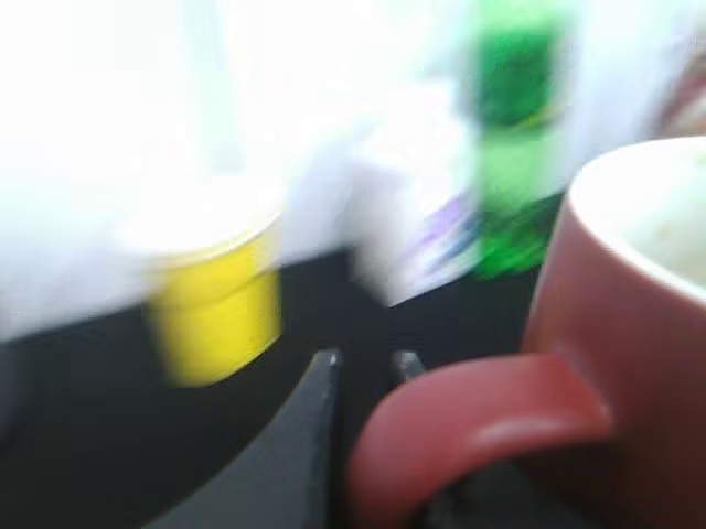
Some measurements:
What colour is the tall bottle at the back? The bottle is green.
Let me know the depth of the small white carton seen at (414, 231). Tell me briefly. 13.1 inches from the camera.
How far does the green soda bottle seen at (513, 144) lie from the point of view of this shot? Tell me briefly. That's 13.2 inches.
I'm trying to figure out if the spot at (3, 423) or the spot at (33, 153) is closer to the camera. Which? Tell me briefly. The spot at (3, 423) is nearer.
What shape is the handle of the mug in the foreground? A rounded, curved loop
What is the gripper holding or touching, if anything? The gripper's fingers are at the handle of a mug, but it isn't clear whether they are gripping it.
